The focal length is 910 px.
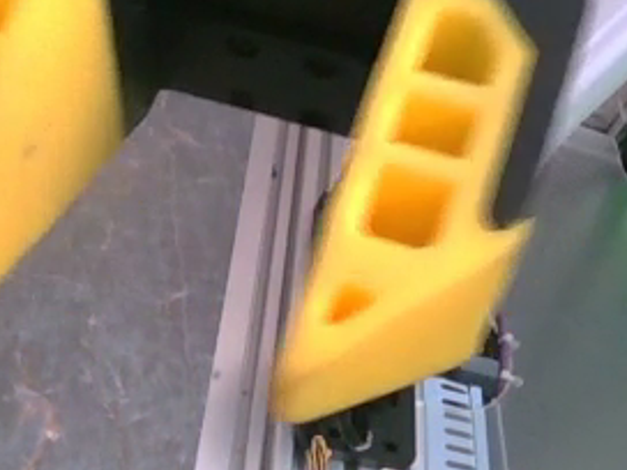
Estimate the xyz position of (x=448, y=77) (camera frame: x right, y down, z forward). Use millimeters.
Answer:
(20, -24, 136)

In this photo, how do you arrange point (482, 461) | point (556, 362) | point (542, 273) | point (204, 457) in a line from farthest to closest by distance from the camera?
point (542, 273), point (556, 362), point (482, 461), point (204, 457)

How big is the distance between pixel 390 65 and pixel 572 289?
0.574 m

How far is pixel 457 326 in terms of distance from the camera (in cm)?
12.7

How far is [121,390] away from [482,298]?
0.391m

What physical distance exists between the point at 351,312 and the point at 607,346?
1.846ft

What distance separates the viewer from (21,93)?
131mm

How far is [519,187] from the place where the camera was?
0.120 meters

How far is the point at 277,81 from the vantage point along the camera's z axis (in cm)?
18.3

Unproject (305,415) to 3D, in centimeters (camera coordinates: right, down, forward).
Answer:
(-0.1, 2.4, 12.4)

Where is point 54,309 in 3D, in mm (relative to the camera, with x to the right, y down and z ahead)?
(-144, 41, 505)

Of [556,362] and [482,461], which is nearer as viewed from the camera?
[482,461]

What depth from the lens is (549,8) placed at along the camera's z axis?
129 mm

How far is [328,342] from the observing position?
11.6cm

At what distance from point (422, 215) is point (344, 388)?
0.085 feet

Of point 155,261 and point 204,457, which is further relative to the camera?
point 155,261

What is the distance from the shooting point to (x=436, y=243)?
121mm

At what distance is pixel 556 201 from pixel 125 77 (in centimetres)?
60.3

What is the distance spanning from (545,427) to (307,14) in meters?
0.457

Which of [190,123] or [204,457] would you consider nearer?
[204,457]

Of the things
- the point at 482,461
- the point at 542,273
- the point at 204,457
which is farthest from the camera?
the point at 542,273

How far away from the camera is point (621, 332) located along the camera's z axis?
655 mm

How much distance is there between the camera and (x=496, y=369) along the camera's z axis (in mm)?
581
